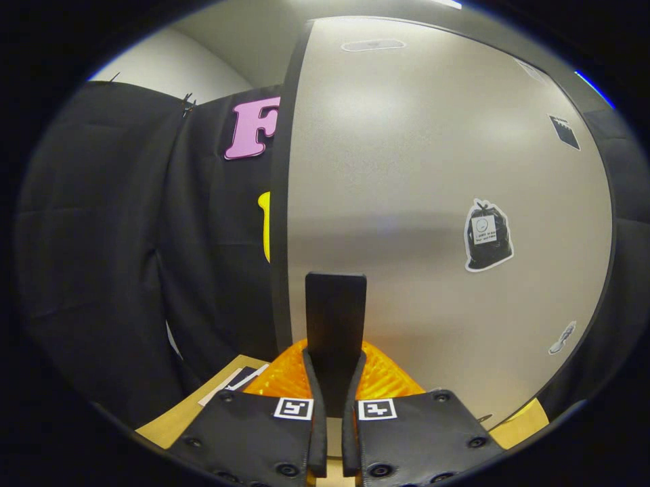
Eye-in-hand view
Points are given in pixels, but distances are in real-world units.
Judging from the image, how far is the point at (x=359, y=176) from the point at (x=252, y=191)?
Looks like 78.8 centimeters.
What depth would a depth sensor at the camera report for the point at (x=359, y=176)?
Roughly 13.6 centimeters.
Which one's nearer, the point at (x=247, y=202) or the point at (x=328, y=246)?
The point at (x=328, y=246), by the look of it.
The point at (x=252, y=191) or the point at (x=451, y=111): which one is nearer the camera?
The nearer one is the point at (x=451, y=111).
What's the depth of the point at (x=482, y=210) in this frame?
The camera is 11.8 centimeters from the point at (x=482, y=210).
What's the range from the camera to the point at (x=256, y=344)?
90.6 centimeters or so.
